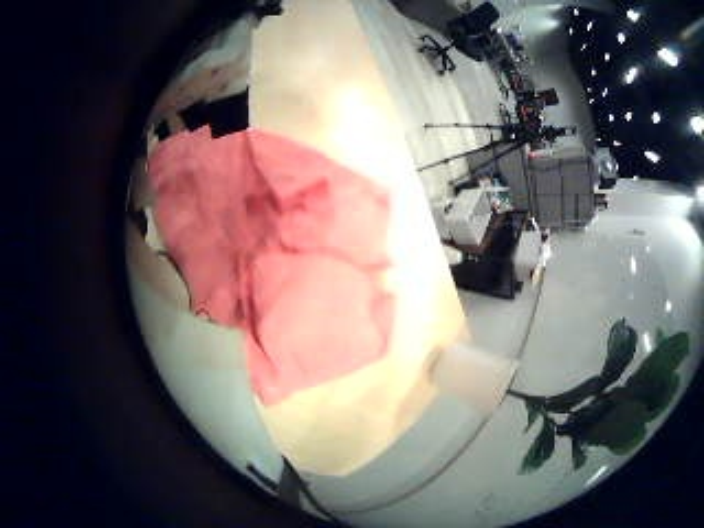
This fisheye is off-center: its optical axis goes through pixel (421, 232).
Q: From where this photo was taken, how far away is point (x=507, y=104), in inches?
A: The depth is 136.8 inches.
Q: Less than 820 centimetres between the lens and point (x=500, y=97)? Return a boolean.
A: True
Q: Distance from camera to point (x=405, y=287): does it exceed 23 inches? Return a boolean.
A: False
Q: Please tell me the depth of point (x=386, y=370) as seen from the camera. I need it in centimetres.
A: 28.5 centimetres, roughly.
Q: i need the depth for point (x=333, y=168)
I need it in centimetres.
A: About 20.2 centimetres from the camera.
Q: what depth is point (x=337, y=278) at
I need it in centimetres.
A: I'd estimate 20.2 centimetres.
